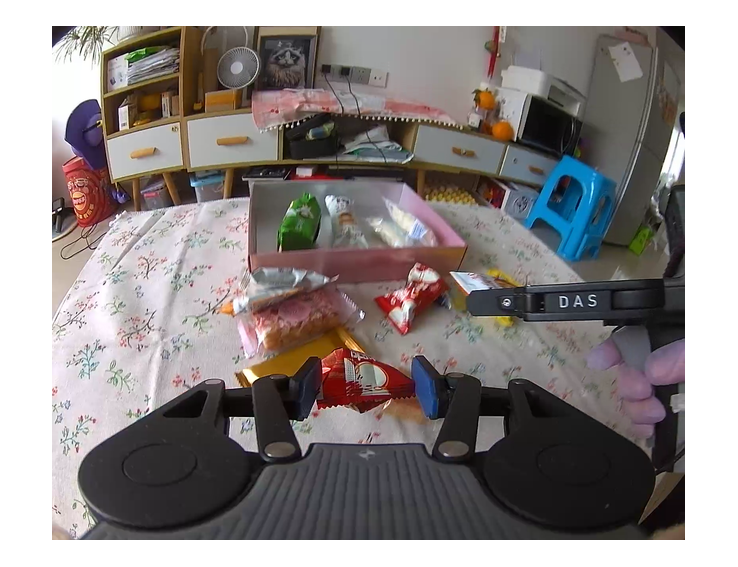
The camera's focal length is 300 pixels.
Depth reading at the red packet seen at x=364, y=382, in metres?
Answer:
0.132m
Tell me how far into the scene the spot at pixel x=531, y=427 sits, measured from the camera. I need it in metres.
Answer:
0.062m
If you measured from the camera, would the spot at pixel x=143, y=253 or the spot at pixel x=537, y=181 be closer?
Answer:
The spot at pixel x=143, y=253
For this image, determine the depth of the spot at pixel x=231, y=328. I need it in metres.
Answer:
0.250m
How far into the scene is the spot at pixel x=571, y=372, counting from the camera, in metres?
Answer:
0.260m
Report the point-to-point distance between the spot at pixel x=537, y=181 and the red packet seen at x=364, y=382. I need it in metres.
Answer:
1.628m
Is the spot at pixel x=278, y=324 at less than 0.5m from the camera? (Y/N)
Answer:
Y
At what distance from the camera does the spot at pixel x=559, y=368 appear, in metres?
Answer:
0.263m
